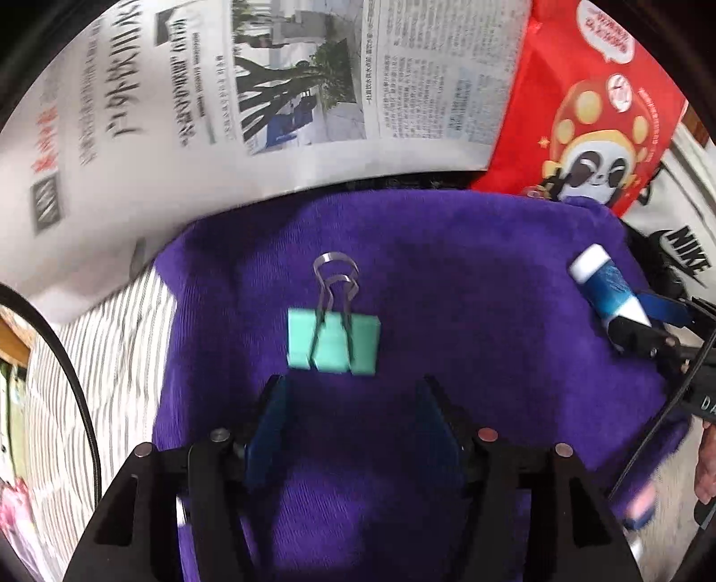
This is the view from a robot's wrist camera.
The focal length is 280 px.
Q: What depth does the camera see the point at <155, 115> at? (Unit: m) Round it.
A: 0.07 metres.
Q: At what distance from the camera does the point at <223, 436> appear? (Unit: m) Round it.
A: 0.07 metres.
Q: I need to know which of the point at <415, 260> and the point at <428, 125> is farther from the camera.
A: The point at <415, 260>.
